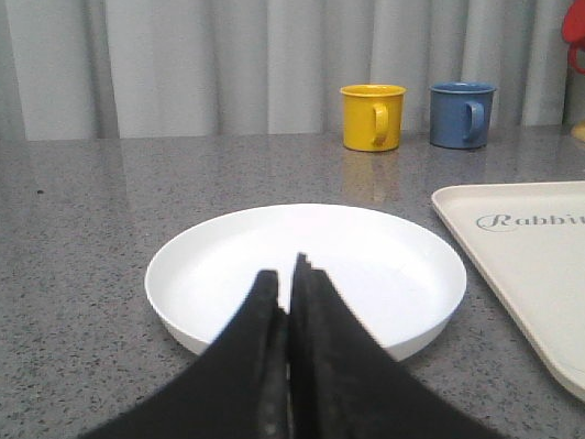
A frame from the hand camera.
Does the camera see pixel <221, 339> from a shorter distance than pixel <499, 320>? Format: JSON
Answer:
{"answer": true}
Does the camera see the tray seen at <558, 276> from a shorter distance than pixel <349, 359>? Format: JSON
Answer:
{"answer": false}
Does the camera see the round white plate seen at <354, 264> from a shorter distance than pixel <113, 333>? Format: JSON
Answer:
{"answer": false}
